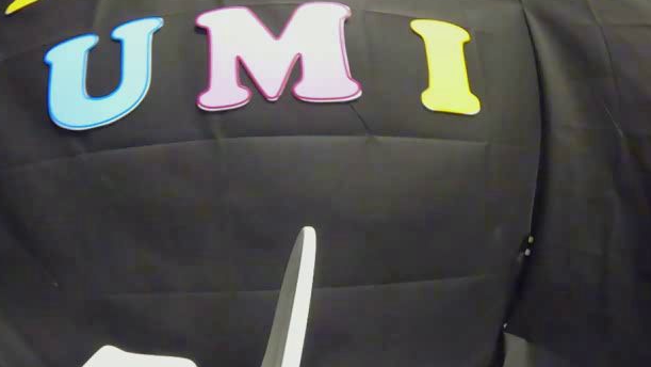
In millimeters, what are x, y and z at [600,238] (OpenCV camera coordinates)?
(694, 107, 670)

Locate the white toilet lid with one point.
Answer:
(293, 304)

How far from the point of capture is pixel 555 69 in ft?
2.53

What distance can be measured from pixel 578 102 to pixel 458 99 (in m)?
0.36

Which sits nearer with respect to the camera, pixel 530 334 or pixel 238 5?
pixel 238 5

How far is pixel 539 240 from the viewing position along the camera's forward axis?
0.83m

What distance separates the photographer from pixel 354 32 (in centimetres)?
73.2

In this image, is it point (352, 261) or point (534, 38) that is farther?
point (534, 38)

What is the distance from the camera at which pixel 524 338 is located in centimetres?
81.6

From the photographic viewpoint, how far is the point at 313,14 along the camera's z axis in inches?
28.37

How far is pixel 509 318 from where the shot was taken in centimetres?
88.0

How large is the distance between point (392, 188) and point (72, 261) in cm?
73.1

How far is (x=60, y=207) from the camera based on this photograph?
0.61m

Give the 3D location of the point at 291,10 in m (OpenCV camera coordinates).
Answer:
(-0.069, -0.469, 0.715)

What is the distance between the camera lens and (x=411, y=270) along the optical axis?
738 millimetres

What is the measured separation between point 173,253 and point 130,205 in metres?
0.15

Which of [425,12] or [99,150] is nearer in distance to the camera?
[99,150]

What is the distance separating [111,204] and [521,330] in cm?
114.5
